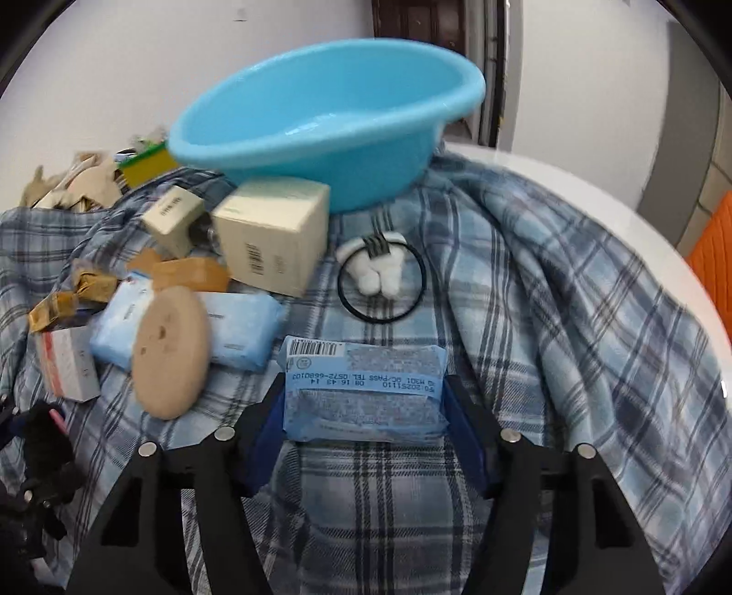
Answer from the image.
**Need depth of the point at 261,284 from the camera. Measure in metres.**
0.183

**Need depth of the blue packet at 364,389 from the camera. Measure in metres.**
0.103

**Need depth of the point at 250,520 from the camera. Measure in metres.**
0.097

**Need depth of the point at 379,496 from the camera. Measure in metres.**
0.103

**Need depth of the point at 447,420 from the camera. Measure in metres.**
0.101

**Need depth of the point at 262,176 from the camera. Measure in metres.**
0.171

